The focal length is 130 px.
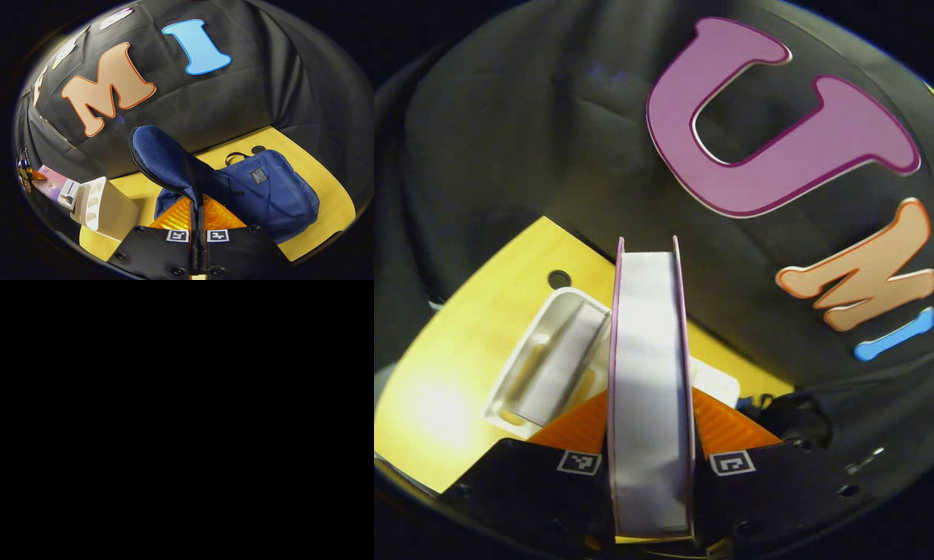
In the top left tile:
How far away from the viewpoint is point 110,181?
0.63 meters

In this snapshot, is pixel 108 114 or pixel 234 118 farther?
pixel 234 118

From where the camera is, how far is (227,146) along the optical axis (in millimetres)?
520

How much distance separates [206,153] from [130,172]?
0.42 meters

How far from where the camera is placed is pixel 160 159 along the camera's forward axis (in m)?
0.12

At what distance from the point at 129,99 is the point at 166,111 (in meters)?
0.14

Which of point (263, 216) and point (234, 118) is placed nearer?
point (263, 216)

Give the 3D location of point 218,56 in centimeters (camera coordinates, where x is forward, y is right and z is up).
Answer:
(33.5, 9.9, 33.3)

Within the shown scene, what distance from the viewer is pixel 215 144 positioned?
54.4cm

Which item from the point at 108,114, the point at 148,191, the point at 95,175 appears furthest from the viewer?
the point at 95,175

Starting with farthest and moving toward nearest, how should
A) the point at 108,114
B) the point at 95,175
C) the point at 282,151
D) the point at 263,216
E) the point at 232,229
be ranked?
1. the point at 95,175
2. the point at 108,114
3. the point at 282,151
4. the point at 263,216
5. the point at 232,229

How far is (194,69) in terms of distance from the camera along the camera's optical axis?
361 mm

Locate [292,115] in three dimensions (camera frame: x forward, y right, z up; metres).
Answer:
(0.445, 0.524, 0.144)

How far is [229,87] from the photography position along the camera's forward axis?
400 mm

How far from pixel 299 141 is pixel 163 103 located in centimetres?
64.1

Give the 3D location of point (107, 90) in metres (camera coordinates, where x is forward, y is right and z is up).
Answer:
(0.344, -0.286, 0.197)

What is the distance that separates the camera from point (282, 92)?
1.290 ft

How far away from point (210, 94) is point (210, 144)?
245 mm

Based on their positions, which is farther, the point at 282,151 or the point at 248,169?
the point at 282,151

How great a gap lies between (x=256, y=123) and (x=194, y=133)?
28.1 cm

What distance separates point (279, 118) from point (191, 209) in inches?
23.93

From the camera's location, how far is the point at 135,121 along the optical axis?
43.4 centimetres

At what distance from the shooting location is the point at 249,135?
522 millimetres
